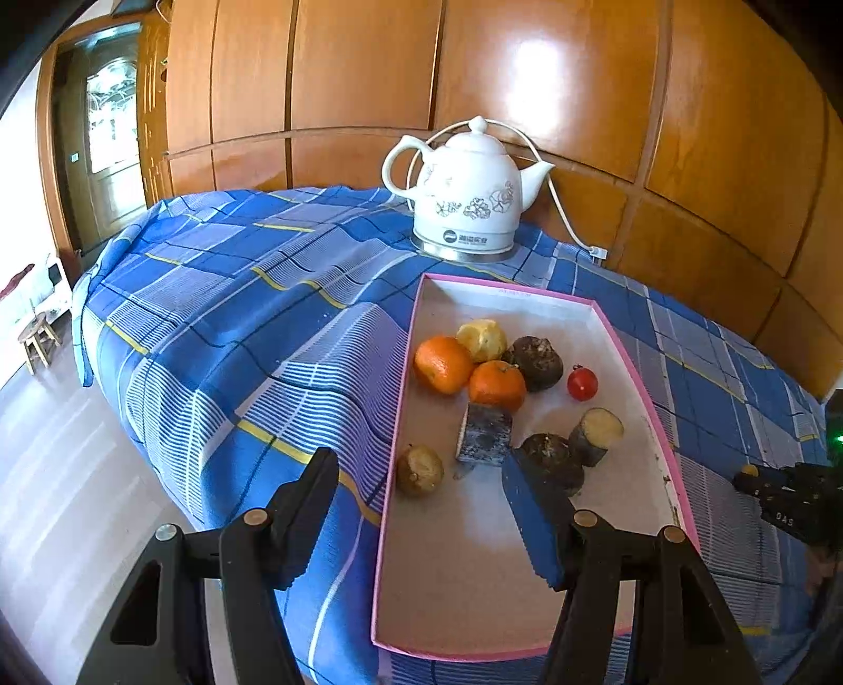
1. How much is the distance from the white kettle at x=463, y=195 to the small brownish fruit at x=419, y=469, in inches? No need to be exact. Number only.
13
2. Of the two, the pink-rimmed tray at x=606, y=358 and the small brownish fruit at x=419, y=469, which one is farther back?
pink-rimmed tray
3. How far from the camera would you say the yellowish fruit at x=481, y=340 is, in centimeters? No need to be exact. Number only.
24
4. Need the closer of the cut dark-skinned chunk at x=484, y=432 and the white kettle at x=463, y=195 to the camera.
cut dark-skinned chunk
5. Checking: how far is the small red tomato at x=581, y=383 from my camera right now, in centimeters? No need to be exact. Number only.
23
